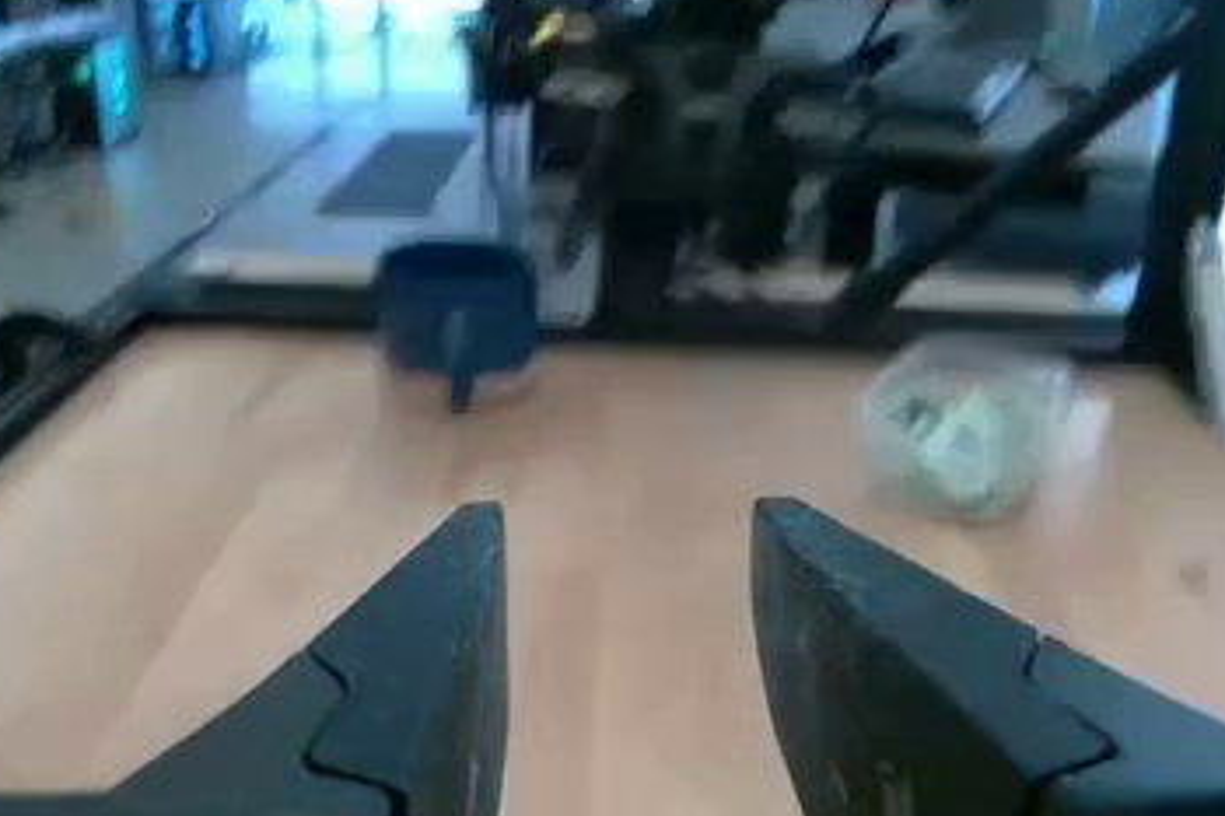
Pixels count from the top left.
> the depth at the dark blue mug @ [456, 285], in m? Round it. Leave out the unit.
0.67
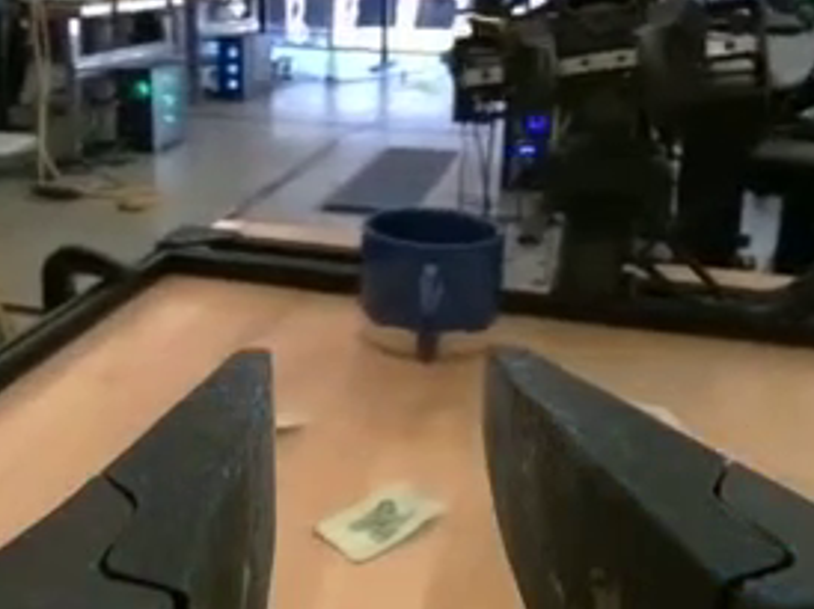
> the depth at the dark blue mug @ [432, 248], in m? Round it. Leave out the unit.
0.65
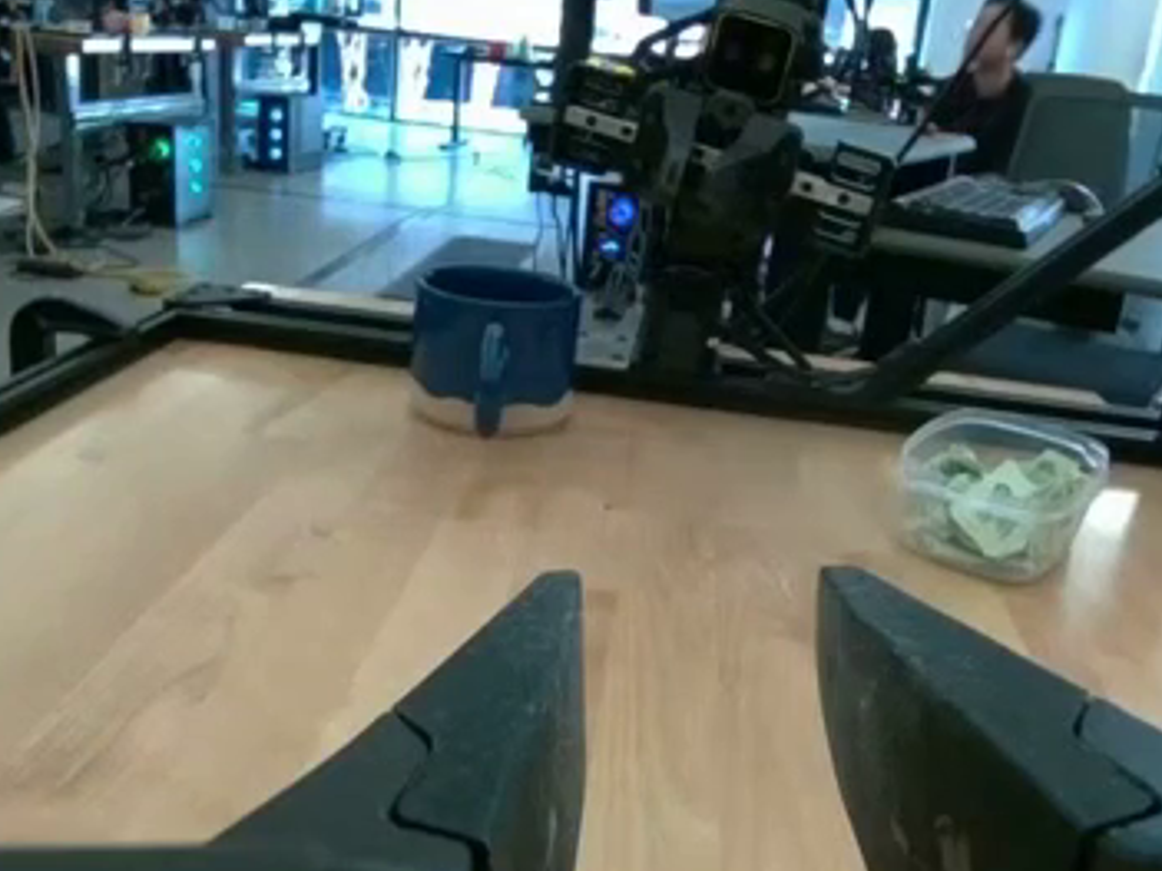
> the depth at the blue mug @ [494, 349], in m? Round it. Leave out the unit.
0.62
